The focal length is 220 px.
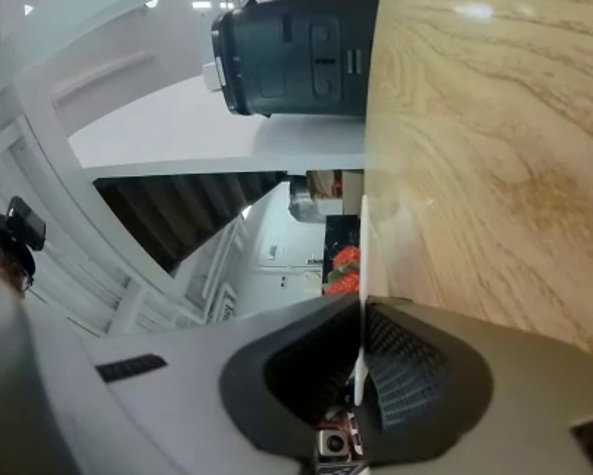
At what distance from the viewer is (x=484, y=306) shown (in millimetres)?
64

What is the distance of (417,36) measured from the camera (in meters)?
0.091

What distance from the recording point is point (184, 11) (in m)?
3.890

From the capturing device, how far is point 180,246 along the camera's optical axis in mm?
2524

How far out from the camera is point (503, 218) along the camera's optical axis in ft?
0.164

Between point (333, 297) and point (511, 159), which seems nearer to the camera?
point (511, 159)

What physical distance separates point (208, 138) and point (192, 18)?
6146mm

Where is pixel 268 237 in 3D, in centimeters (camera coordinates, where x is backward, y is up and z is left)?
(-417.7, -0.5, 50.4)

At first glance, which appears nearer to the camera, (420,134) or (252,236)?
(420,134)

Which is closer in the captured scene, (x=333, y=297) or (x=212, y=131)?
(x=333, y=297)

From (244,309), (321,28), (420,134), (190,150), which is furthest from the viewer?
(244,309)

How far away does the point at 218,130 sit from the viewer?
1.269 m

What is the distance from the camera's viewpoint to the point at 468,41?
0.046 metres

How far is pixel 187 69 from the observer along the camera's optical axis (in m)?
4.828

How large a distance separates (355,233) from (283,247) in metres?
3.153

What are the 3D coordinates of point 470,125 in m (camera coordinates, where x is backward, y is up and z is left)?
(-0.060, 0.041, -0.065)

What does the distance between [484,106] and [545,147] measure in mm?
32

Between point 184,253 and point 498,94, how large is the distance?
283.9 centimetres

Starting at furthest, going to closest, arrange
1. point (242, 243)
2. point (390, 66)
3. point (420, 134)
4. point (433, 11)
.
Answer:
point (242, 243)
point (390, 66)
point (420, 134)
point (433, 11)

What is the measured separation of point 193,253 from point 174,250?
31.8cm

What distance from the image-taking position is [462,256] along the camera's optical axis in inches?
3.10

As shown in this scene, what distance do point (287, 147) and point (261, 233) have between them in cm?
330.2

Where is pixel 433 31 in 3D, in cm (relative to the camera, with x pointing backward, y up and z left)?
(-7.0, 10.9, -6.7)
